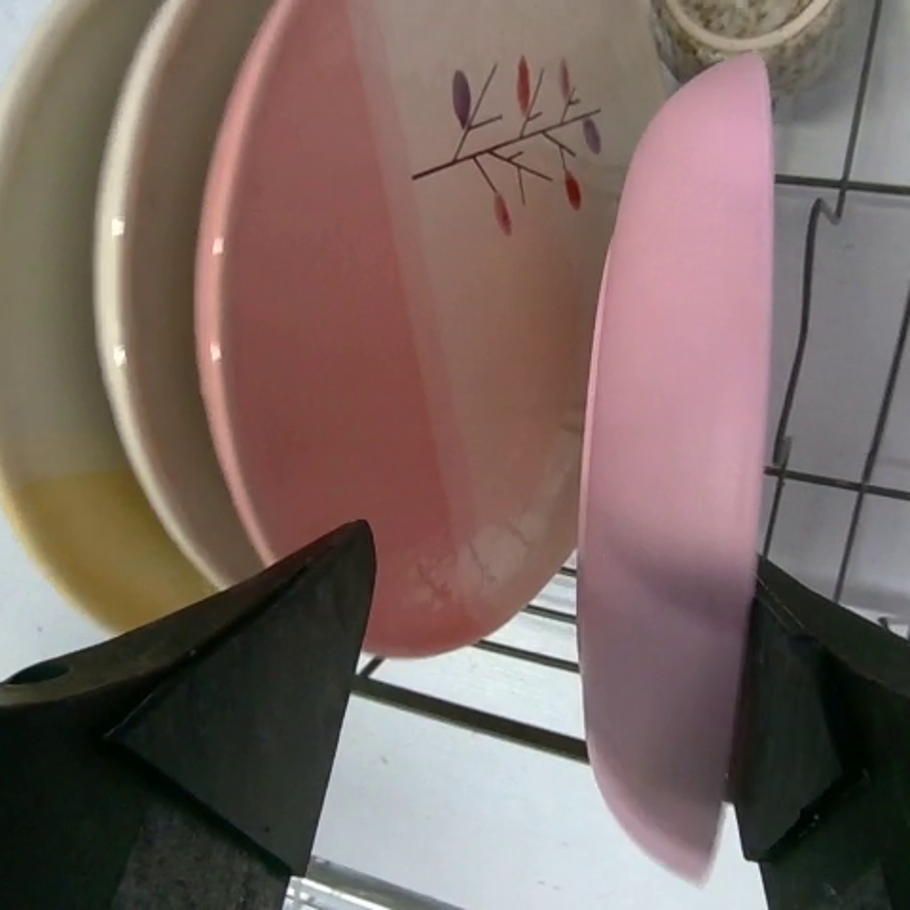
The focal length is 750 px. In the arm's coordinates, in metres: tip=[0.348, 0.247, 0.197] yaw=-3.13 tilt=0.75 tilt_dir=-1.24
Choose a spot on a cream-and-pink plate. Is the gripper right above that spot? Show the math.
Cream-and-pink plate: at (418, 169)
Where the gripper would land: (666, 425)
Gap right in the image ≈ -0.034 m
Gap up in the image ≈ 0.077 m
Image right, in the arm's axes = (cos(yaw), sin(yaw)) = (cos(-3.13), sin(-3.13)) = (-1.000, -0.012)
Image up, in the arm's axes = (-sin(yaw), cos(yaw)) = (0.012, -1.000)
Move = gap right × image right + gap up × image up = -0.034 × (-1.000, -0.012) + 0.077 × (0.012, -1.000) = (0.035, -0.077) m
New position = tip + move = (0.348, 0.247) + (0.035, -0.077) = (0.383, 0.170) m
Distance to move = √(0.035² + (-0.077)²) = 0.085 m
Lined up (within 0.02 m)? 0.085 ≥ 0.02, so no
